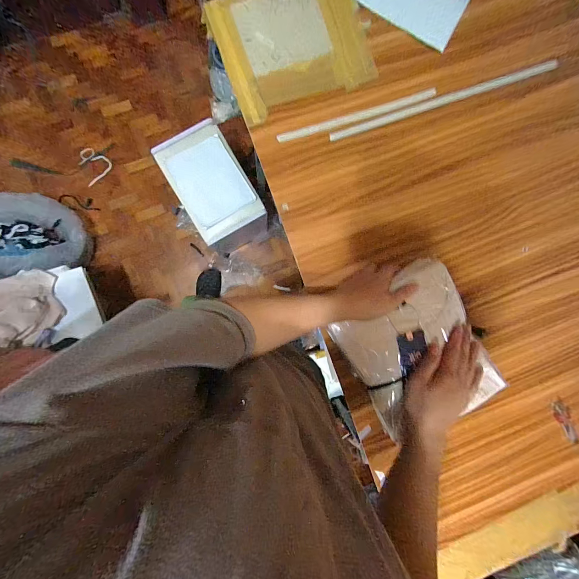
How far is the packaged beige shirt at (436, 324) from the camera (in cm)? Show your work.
Endpoints: (398, 271), (477, 409)
True size: about 26.7 cm
Size in the image = sqrt((477 - 398)^2 + (409 - 271)^2) = 159 px
Focal length: about 280 px
Depth = focal length * true size / size in the image = 280 * 26.7 / 159 = 47.0 cm
